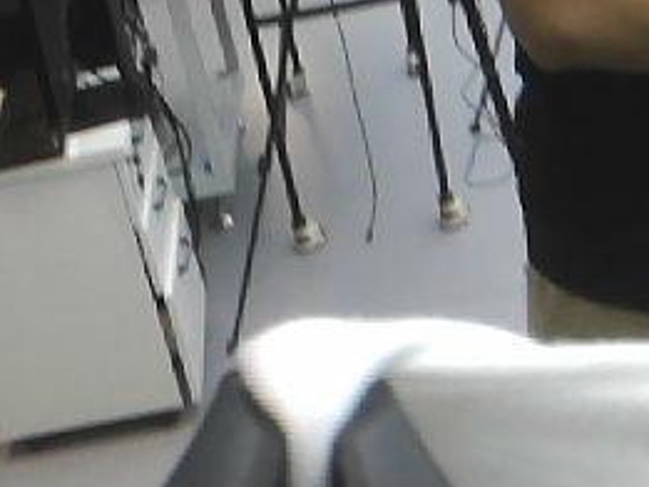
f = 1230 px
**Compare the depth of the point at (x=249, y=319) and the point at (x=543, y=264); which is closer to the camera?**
The point at (x=543, y=264).

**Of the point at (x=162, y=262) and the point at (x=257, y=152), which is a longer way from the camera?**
The point at (x=257, y=152).

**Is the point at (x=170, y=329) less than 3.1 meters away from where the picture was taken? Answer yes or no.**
Yes.

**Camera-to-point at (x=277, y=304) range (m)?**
About 2.72 meters.

